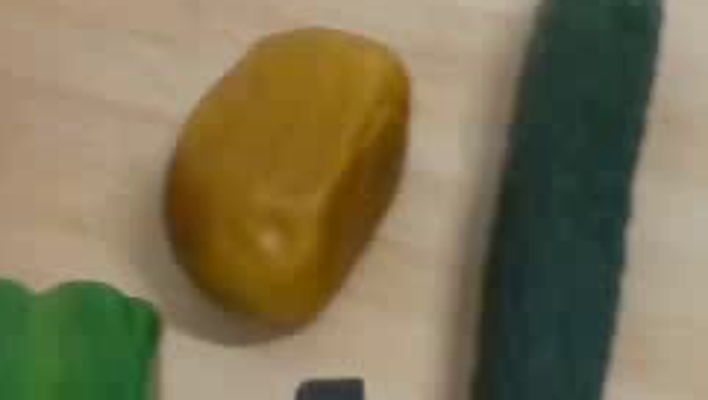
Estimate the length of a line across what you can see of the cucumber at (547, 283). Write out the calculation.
Physical size ~ 3.8 cm
Endpoints: (483, 275), (620, 294)
Size in the image = sqrt((620 - 483)**2 + (294 - 275)**2) = 138 px
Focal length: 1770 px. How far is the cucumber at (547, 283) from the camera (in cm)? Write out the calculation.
Distance from the camera = focal length * physical size / size in the image = 1770 * 3.8 / 138 = 48.7 cm
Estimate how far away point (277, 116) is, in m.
0.491
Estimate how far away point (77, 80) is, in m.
0.554
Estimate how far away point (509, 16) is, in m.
0.582
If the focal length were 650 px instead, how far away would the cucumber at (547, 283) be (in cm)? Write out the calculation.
Distance from the camera = focal length * physical size / size in the image = 650 * 3.8 / 138 = 17.9 cm
